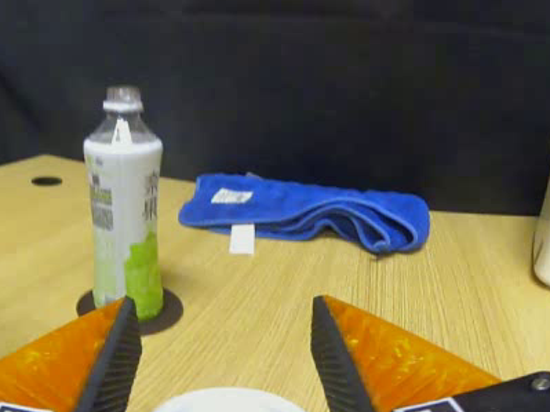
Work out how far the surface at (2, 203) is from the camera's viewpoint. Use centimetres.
56.8 centimetres

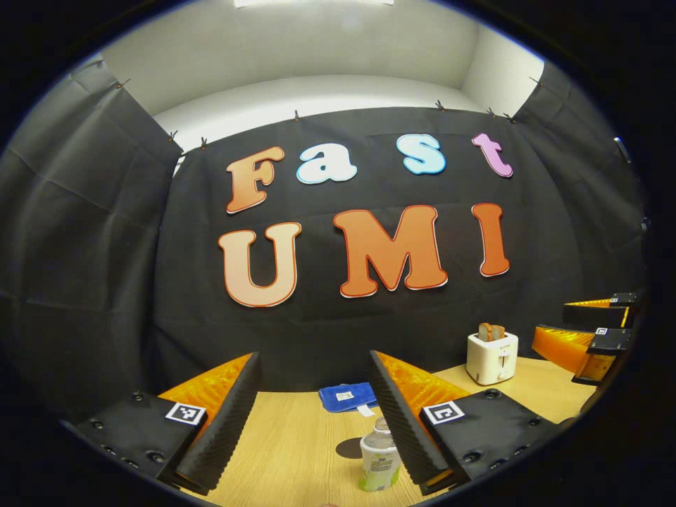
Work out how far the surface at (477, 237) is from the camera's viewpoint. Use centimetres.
68.5 centimetres

